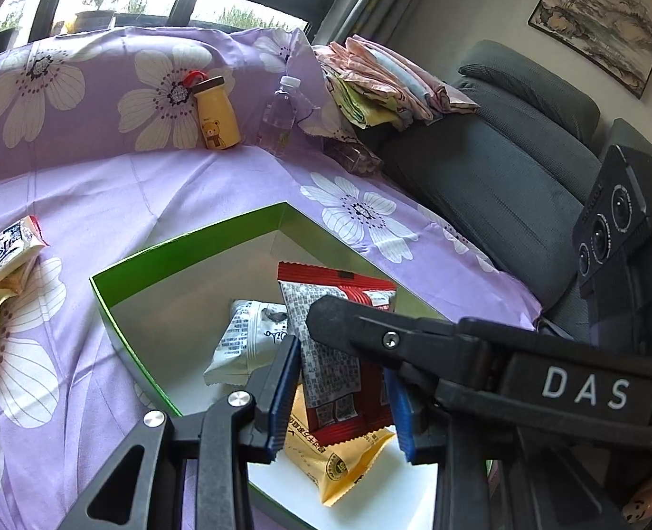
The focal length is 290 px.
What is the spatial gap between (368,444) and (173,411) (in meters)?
0.13

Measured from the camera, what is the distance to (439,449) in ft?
0.20

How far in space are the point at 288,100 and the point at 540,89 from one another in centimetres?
84.9

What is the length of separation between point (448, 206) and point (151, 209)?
0.69 meters

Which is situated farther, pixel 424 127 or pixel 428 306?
pixel 424 127

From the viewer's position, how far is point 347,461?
0.15 m

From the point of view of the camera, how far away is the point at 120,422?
0.463 feet

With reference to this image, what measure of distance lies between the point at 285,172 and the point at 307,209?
10.1 centimetres

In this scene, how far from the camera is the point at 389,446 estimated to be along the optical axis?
7.94 inches

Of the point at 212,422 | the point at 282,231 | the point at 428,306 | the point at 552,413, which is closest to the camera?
the point at 552,413

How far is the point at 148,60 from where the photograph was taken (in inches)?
13.71

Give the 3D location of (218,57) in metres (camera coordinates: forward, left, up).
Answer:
(0.457, 0.228, 0.425)

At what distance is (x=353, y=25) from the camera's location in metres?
0.96

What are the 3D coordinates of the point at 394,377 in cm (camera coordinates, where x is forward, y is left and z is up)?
(8.7, -2.2, -3.6)

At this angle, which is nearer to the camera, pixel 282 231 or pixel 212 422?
pixel 212 422

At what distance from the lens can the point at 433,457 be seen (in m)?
0.06

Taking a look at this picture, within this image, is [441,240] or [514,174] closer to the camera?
[441,240]

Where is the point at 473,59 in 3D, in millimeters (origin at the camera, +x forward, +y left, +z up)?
(772, -524, 765)

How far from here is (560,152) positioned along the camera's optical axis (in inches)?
25.14

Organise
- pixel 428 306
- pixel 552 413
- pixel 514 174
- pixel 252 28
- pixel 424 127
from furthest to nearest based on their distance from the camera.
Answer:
1. pixel 424 127
2. pixel 514 174
3. pixel 252 28
4. pixel 428 306
5. pixel 552 413

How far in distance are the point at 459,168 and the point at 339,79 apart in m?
0.41

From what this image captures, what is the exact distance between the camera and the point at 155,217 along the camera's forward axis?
0.923 ft

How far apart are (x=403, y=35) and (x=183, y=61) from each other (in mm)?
1165
